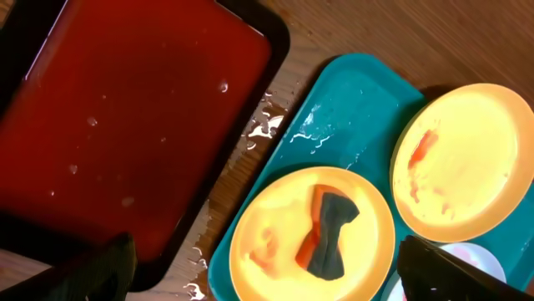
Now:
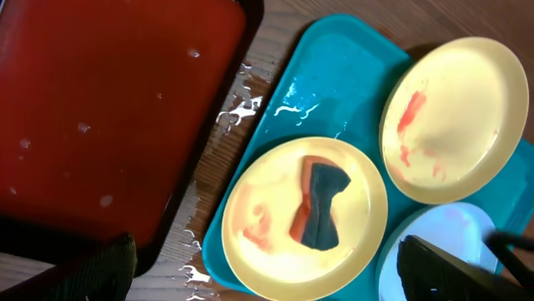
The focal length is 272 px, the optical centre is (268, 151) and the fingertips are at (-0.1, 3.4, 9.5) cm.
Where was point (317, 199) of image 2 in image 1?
[326, 228]
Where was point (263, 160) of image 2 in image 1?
[275, 186]
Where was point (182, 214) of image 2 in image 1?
[193, 231]
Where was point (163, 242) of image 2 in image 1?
[173, 257]
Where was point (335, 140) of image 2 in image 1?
[347, 171]
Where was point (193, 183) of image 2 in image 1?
[207, 202]
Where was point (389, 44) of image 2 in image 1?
[404, 83]
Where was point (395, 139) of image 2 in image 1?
[405, 174]
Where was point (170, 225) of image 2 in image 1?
[181, 241]
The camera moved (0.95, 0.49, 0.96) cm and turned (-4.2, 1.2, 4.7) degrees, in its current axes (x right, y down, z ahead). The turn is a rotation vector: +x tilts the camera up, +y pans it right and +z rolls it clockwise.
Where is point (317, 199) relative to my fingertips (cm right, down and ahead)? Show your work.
Match in image 1: (326, 228)
Lens distortion: small
Without the rotation = (326, 228) rotated by (4.2, -1.2, -4.7) degrees = (324, 202)
Parallax in x = 324 - 317 = 7 px, too small to triangulate
Depth ≈ 27.9 cm
Right of the camera = (x - centre x) · depth / focal length = (317 - 268) · 27.9 / 272 = 5.0 cm
Down from the camera = (y - centre y) · depth / focal length = (199 - 151) · 27.9 / 272 = 4.9 cm
Offset = (right, down, depth) - fingertips = (5.0, 4.9, 27.9) - (-0.1, 3.4, 9.5) = (5.1, 1.5, 18.4) cm
Between the fingers? no
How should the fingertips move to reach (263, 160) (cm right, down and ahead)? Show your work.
Match in image 1: (275, 186)
Lens distortion: small
Without the rotation = (275, 186) rotated by (4.2, -1.2, -4.7) degrees = (271, 165)
Parallax in x = 271 - 263 = 8 px, too small to triangulate
Depth ≈ 27.1 cm
Right of the camera = (x - centre x) · depth / focal length = (263 - 268) · 27.1 / 272 = -0.5 cm
Down from the camera = (y - centre y) · depth / focal length = (160 - 151) · 27.1 / 272 = 0.9 cm
Offset = (right, down, depth) - fingertips = (-0.5, 0.9, 27.1) - (-0.1, 3.4, 9.5) = (-0.4, -2.5, 17.6) cm
Between the fingers? no
